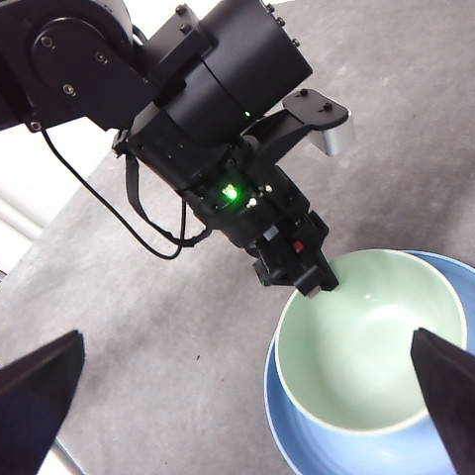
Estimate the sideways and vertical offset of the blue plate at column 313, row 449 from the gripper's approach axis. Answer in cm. The gripper should go 4.8 cm right and 19.7 cm down.
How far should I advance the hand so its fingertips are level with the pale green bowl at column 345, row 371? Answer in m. About 0.173 m along the axis.
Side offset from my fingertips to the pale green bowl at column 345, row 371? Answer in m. Around 0.074 m right.
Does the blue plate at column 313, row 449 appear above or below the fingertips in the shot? In the shot, the blue plate at column 313, row 449 is below the fingertips.
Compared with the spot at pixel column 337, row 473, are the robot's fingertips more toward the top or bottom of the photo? The robot's fingertips are nearer the top of the photo than the spot at pixel column 337, row 473.
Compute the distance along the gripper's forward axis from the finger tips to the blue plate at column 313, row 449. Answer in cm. 14.9 cm ahead.
